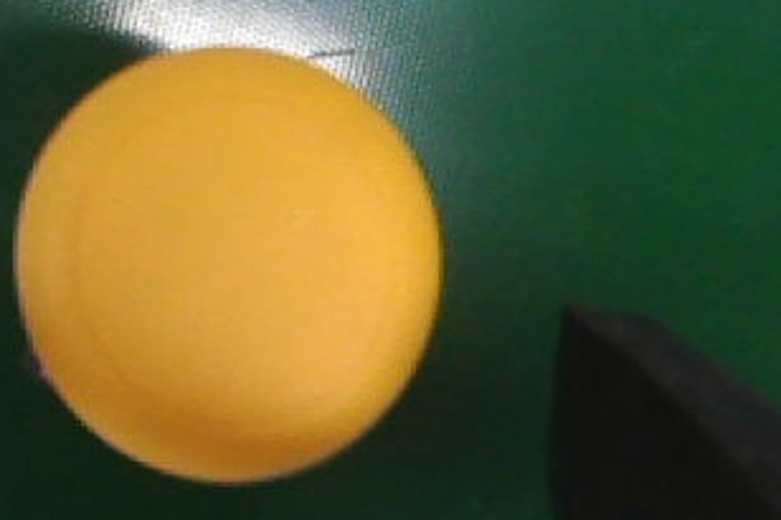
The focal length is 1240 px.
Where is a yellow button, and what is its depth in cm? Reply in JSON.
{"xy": [229, 227], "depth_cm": 12.8}
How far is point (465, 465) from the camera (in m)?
0.198
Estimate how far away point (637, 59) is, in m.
0.198
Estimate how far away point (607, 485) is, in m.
0.112
